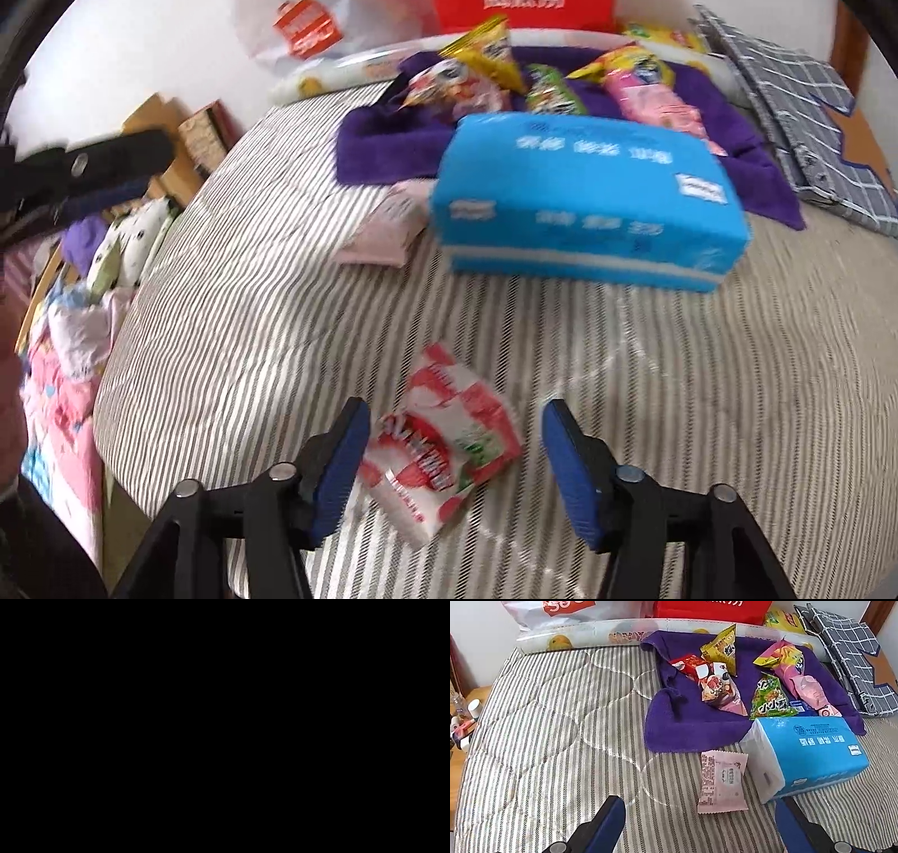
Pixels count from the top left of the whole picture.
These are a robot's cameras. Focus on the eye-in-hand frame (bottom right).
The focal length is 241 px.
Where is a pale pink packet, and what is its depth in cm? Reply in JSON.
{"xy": [722, 781], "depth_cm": 25.4}
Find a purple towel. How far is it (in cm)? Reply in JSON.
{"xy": [673, 734], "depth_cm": 26.7}
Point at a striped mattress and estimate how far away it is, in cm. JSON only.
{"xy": [555, 738], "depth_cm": 26.0}
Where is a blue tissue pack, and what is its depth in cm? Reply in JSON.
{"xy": [810, 754], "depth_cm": 24.7}
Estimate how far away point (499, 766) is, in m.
0.216
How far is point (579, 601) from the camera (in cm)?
31.2
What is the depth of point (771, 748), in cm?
24.4
